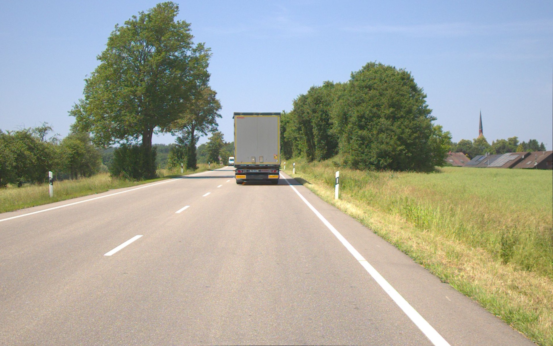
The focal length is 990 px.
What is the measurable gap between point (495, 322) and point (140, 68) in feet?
217

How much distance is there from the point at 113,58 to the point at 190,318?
68.7 meters

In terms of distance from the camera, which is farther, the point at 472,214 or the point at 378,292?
the point at 472,214

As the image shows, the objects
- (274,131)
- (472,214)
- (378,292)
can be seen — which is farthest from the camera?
(274,131)

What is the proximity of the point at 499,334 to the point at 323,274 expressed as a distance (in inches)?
183

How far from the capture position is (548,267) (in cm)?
1512

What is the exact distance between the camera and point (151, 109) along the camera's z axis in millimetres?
73914

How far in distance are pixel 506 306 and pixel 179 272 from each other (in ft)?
15.5

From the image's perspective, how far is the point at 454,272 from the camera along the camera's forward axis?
13.0 meters

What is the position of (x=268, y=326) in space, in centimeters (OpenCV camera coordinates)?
(-6, 142, 901)

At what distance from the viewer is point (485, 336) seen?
855 cm

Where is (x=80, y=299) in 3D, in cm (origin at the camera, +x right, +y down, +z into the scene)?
(-208, 138, 1058)

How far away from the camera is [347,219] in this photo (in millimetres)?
24388

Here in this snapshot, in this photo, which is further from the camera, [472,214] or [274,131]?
[274,131]

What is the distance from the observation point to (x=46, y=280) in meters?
12.2

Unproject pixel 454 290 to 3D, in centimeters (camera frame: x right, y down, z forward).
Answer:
(211, 140, 1153)

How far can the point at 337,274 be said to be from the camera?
13.0 m

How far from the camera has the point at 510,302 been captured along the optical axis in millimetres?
10506

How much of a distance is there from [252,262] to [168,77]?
59956mm

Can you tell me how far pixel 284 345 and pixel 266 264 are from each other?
6116mm

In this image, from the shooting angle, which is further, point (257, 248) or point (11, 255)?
point (257, 248)

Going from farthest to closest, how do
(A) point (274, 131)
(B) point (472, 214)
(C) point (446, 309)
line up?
(A) point (274, 131) → (B) point (472, 214) → (C) point (446, 309)

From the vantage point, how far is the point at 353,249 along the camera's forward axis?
16391 millimetres
